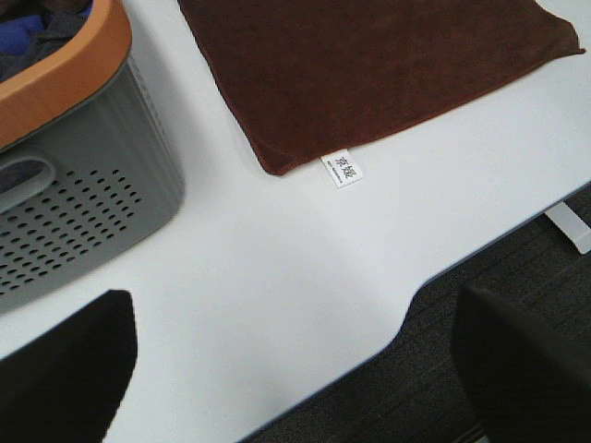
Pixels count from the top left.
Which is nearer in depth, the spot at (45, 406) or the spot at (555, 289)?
It looks like the spot at (45, 406) is nearer.

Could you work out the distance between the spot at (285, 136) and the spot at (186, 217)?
About 11.5 cm.

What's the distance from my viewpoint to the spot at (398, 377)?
Roughly 99.6 cm from the viewpoint.

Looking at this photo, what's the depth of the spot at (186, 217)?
Close to 38.6 cm.

